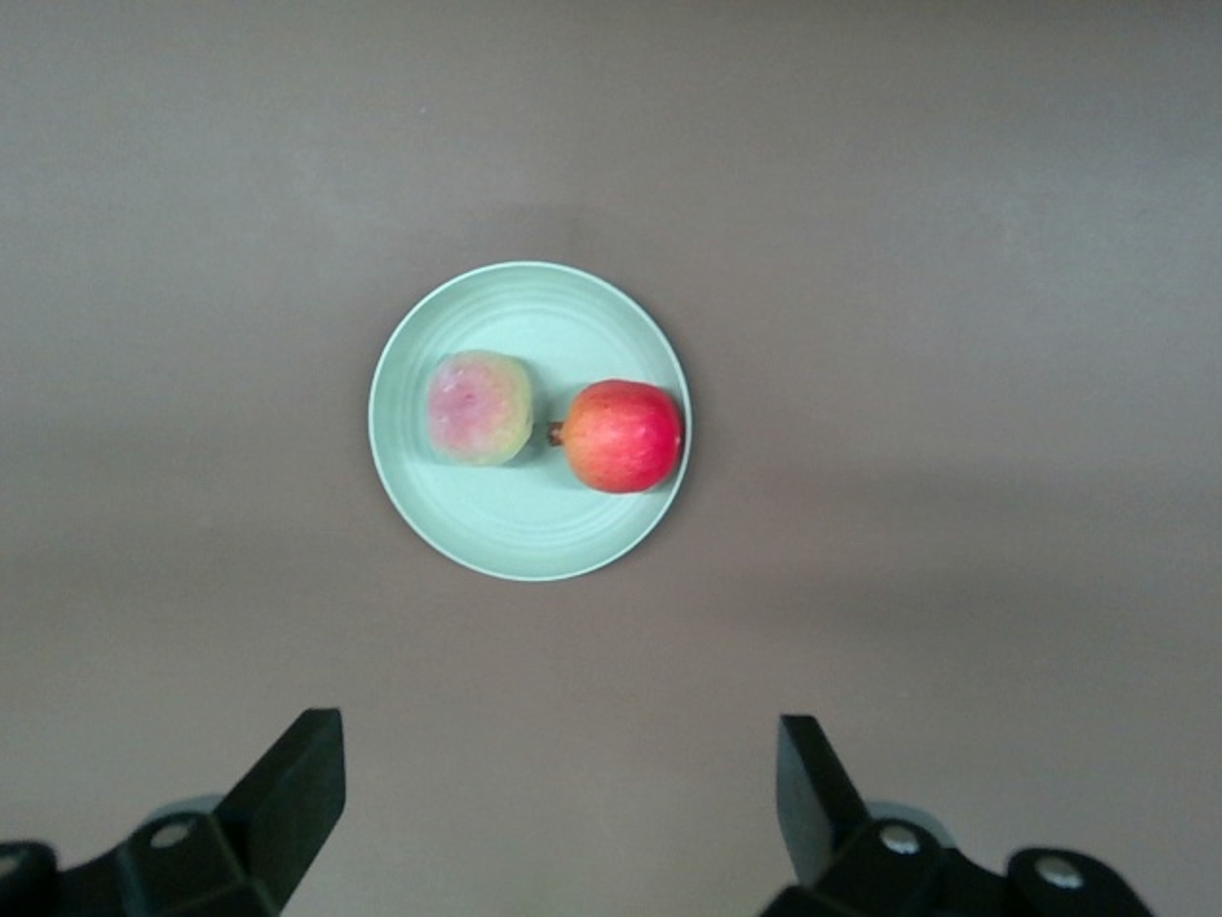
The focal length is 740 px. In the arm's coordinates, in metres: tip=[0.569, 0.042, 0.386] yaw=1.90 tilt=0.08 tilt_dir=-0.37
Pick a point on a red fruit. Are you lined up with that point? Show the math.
Red fruit: at (621, 430)
Spot straight below the gripper: (619, 467)
Gap right in the picture ≈ 0.001 m
Gap up in the picture ≈ 0.025 m
Picture right, in the arm's axes = (cos(yaw), sin(yaw)) = (cos(1.90), sin(1.90)) = (-0.323, 0.946)
Picture up, in the arm's axes = (-sin(yaw), cos(yaw)) = (-0.946, -0.323)
Move = gap right · picture right + gap up · picture up = 0.001 · (-0.323, 0.946) + 0.025 · (-0.946, -0.323) = (-0.024, -0.007) m
New position = tip + move = (0.569, 0.042) + (-0.024, -0.007) = (0.545, 0.035) m
Distance to move = √((-0.024)² + (-0.007)²) = 0.025 m
Lined up (within 0.02 m)? 0.025 ≥ 0.02, so no
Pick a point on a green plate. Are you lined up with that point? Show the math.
Green plate: at (520, 520)
Spot straight below the gripper: (619, 467)
Gap right in the picture ≈ -0.077 m
Gap up in the picture ≈ -0.052 m
Picture right, in the arm's axes = (cos(yaw), sin(yaw)) = (cos(1.90), sin(1.90)) = (-0.323, 0.946)
Picture up, in the arm's axes = (-sin(yaw), cos(yaw)) = (-0.946, -0.323)
Move = gap right · picture right + gap up · picture up = -0.077 · (-0.323, 0.946) + (-0.052) · (-0.946, -0.323) = (0.074, -0.056) m
New position = tip + move = (0.569, 0.042) + (0.074, -0.056) = (0.643, -0.014) m
Distance to move = √(0.074² + (-0.056)²) = 0.093 m
Lined up (within 0.02 m)? 0.093 ≥ 0.02, so no
